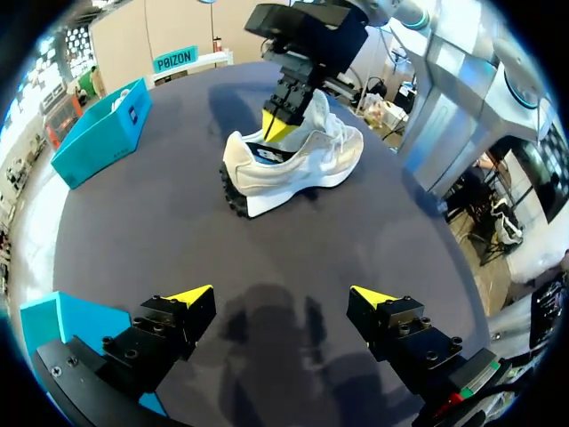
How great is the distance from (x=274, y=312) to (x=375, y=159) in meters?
0.381

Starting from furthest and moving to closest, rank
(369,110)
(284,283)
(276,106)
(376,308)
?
(369,110), (284,283), (276,106), (376,308)

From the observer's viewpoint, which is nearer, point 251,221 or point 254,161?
point 254,161

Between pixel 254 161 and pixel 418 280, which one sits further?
pixel 418 280

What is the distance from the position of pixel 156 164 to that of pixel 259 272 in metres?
0.339

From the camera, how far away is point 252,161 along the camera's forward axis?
217 mm

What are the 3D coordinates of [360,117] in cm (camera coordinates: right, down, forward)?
(93.1, -120.0, 189.1)

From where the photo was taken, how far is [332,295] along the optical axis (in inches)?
9.32

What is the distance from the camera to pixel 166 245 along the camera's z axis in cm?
25.6

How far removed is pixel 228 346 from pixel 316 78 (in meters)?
0.327

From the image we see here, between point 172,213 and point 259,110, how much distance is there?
0.363m

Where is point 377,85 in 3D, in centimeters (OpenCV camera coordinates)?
(128.4, -179.6, 184.9)

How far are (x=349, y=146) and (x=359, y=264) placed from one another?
0.203 meters

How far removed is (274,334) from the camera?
0.207m

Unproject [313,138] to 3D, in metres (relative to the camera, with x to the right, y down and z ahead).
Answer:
(0.040, -0.104, 0.229)

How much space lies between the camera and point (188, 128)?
41.4cm

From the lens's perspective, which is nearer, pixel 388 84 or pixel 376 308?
pixel 376 308

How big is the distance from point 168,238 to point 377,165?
1.450 ft

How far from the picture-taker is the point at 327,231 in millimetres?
286

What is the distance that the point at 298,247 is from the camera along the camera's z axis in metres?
0.271

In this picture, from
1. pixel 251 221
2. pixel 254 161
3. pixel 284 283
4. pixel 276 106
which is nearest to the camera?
pixel 276 106

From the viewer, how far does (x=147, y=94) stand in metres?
0.464

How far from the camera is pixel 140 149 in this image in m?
0.376
